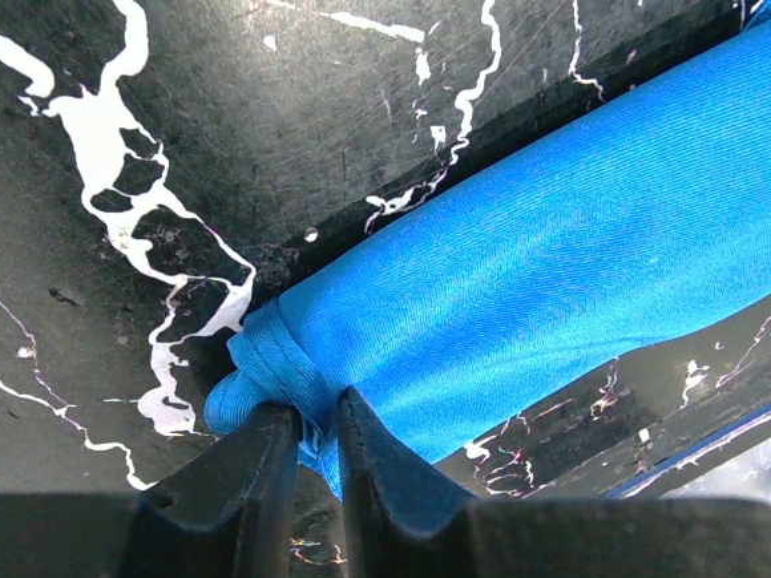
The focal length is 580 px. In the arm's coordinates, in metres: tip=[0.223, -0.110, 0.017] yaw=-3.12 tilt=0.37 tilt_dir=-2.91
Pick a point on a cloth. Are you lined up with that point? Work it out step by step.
Cloth: at (681, 199)
Where the gripper would land: (310, 382)
Gap right in the image ~ 0.073 m
Gap up in the image ~ 0.053 m
Image right, in the arm's axes = (cos(yaw), sin(yaw)) = (cos(-3.12), sin(-3.12)) = (-1.000, -0.022)
Image up, in the arm's axes = (-sin(yaw), cos(yaw)) = (0.022, -1.000)
Move = gap right * image right + gap up * image up = 0.073 * (-1.000, -0.022) + 0.053 * (0.022, -1.000) = (-0.072, -0.055) m
Target = tip + move = (0.223, -0.110) + (-0.072, -0.055) = (0.151, -0.165) m
Length of the move = sqrt((-0.072)**2 + (-0.055)**2) = 0.091 m
Lined up (within 0.02 m)? 0.091 >= 0.02, so no
